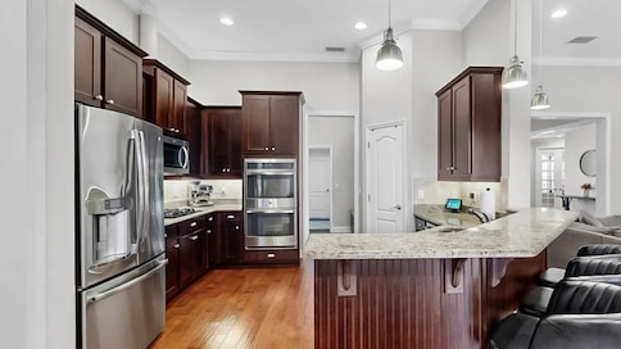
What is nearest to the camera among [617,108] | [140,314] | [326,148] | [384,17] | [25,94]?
[25,94]

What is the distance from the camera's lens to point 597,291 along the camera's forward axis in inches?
49.2

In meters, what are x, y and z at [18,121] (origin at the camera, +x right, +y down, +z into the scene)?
(-1.09, -0.20, 1.38)

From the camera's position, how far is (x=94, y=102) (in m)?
2.48

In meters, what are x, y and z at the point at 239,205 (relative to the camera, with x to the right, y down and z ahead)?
(-1.08, 0.50, 5.33)

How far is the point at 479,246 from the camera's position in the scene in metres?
1.39

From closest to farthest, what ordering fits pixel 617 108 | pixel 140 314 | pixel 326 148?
pixel 140 314, pixel 617 108, pixel 326 148

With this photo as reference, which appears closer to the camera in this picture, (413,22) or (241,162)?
(413,22)

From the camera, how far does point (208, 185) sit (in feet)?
18.4

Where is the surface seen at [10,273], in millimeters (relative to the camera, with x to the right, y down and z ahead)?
(-1126, 380, 1391)

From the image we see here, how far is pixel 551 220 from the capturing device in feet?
7.20

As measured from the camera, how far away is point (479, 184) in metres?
3.88

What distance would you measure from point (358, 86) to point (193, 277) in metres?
3.81

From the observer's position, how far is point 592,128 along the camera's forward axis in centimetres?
786

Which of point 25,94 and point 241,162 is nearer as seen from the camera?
point 25,94

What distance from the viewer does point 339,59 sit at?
556 cm

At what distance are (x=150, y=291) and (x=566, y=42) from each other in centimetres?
633

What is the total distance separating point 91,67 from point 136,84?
54 cm

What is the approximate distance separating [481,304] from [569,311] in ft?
1.21

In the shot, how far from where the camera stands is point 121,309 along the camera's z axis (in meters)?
2.35

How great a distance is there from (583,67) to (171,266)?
275 inches

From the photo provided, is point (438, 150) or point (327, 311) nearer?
point (327, 311)

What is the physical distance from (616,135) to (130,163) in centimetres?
703
